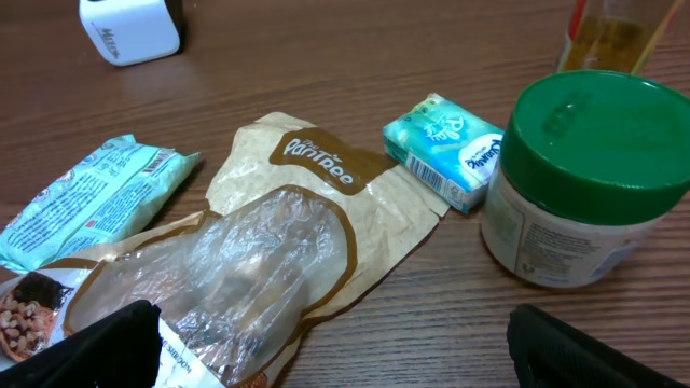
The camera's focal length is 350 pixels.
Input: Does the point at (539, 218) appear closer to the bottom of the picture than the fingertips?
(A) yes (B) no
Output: B
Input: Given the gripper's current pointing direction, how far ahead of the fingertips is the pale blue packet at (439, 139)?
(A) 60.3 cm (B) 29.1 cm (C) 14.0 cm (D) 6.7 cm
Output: C
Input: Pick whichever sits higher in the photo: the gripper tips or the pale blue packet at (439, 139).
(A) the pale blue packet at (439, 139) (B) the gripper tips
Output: A
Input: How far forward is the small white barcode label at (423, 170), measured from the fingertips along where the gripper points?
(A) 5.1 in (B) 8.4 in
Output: A
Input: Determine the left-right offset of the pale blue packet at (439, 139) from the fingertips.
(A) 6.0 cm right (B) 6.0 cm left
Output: A
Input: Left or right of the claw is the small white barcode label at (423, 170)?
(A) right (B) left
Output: A
